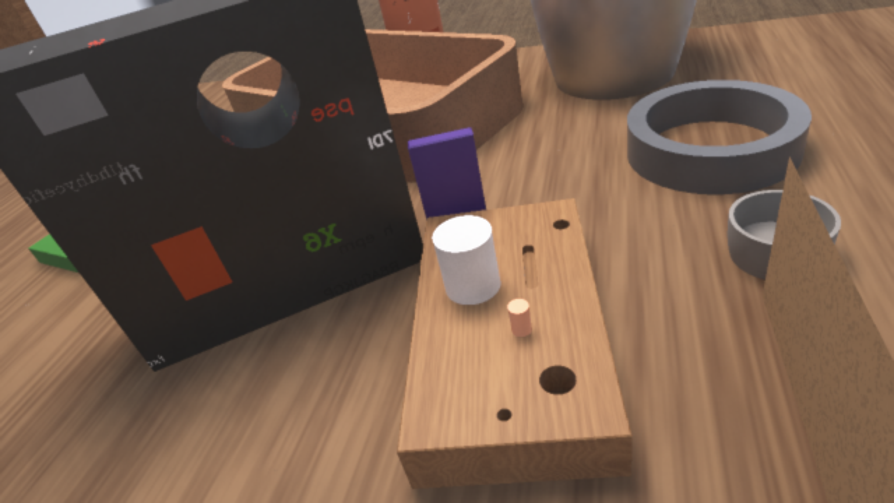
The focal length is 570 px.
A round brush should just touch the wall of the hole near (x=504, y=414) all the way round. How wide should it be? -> 5 mm.
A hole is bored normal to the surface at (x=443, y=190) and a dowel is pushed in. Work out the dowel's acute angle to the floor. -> 0°.
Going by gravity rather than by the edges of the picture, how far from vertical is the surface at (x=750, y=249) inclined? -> 2°.
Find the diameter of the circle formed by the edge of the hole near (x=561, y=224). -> 8 mm.
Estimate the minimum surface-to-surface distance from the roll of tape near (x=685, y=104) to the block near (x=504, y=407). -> 64 mm.
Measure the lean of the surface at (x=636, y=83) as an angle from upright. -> 14°.
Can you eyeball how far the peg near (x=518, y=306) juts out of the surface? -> 13 mm.
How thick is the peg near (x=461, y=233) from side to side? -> 25 mm.
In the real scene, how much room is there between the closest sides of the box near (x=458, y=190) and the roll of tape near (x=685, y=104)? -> 99 mm.
